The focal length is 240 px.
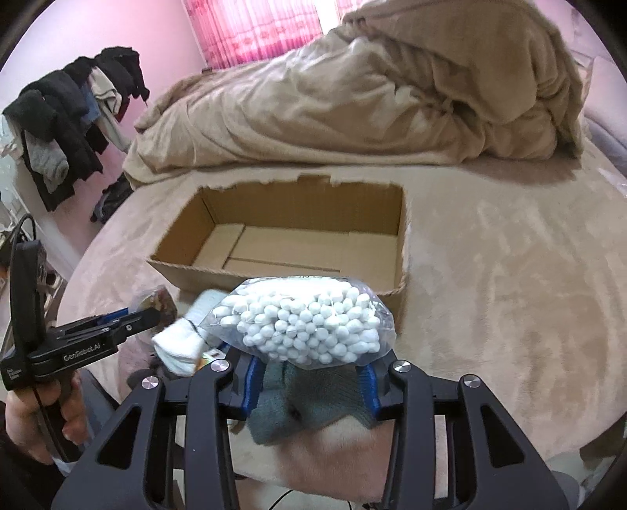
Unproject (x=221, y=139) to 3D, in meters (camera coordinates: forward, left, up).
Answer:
(0.441, 0.184, 0.247)

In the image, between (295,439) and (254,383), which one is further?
(295,439)

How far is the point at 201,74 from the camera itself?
0.598 meters

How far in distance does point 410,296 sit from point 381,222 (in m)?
0.084

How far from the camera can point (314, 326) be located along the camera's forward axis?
0.083 metres

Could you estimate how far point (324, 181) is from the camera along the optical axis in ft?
0.767

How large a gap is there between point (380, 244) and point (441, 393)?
20.1cm

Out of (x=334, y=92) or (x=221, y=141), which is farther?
(x=221, y=141)

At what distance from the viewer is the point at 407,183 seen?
330 mm

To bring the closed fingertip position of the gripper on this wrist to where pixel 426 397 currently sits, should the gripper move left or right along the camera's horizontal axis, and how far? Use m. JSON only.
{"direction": "right", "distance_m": 0.035}

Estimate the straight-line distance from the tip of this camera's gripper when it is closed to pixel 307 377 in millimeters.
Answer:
55

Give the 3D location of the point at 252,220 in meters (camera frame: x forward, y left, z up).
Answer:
(0.297, 0.072, 0.047)

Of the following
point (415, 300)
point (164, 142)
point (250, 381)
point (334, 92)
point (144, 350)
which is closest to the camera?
point (250, 381)

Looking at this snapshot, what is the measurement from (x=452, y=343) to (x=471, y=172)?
0.299m

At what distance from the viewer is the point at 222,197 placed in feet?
0.923

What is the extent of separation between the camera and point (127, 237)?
414mm

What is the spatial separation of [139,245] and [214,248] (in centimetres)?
21.4

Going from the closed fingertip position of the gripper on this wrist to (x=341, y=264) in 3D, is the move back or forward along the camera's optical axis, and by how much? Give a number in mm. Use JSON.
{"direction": "forward", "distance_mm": 120}

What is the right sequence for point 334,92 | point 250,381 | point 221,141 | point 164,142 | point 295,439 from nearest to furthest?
point 250,381, point 295,439, point 334,92, point 221,141, point 164,142

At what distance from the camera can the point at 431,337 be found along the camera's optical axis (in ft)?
0.597

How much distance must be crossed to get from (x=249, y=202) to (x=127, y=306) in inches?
9.77

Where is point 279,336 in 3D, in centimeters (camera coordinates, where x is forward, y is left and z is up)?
(8.3, 1.1, -2.8)

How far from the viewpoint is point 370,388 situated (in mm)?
73

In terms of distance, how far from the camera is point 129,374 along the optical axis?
0.712 ft

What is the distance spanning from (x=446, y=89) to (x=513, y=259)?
0.287 metres

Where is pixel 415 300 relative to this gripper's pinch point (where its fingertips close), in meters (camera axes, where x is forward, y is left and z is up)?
(0.080, -0.099, -0.004)
